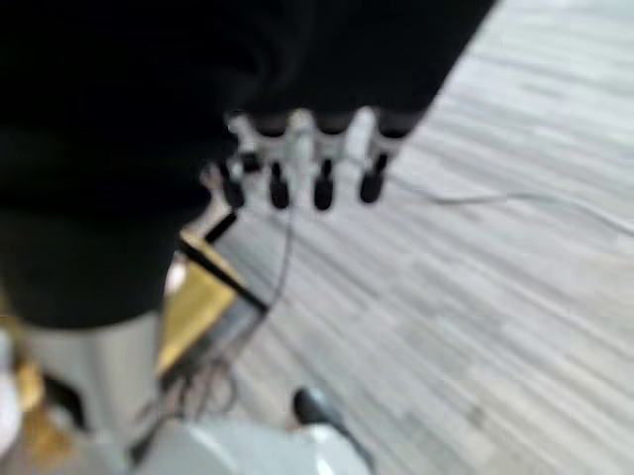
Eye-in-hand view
I'm wondering how far the surface at x=248, y=105 is from the surface at x=506, y=377.
approx. 27.4 inches

For this image, is the camera closer to the surface at x=461, y=350 or not, when compared with the surface at x=303, y=220?
yes

In this photo, does the surface at x=536, y=401 lie less than 10 inches from the point the shot was taken from?
no

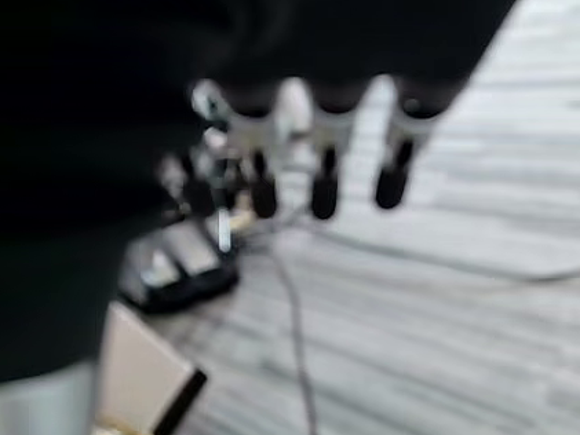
I'm wondering how far the surface at x=256, y=353 is from the surface at x=3, y=314.
approx. 28.4 inches

For this image, is the camera closer to the surface at x=3, y=314 or not, when compared with the surface at x=256, y=353?
yes

In this photo, does the surface at x=382, y=58 lie less than 4.8 inches from the point the shot was taken from?
yes

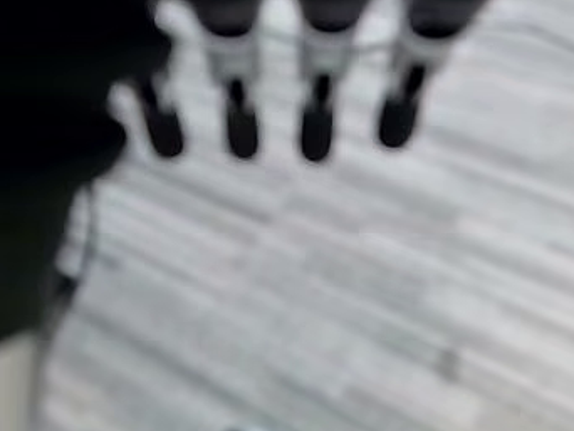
I'm wondering how far the surface at x=61, y=220 is from the surface at x=14, y=185.
approx. 0.4 inches

For this image, is the camera closer to the surface at x=376, y=101 or not, when compared with the surface at x=39, y=329?
no

In this photo, does the surface at x=76, y=173 lie less than 2 inches from the point the shot was taken from?
no

